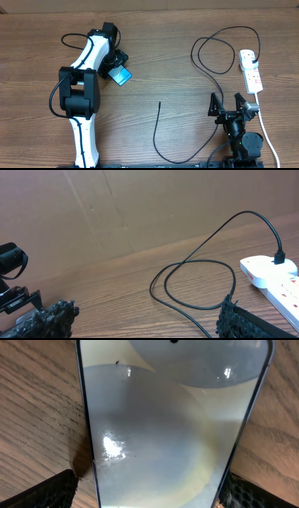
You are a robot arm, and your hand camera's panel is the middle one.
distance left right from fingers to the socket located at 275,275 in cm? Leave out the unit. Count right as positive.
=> 21.9
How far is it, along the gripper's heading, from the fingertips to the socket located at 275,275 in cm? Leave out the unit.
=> 14.9
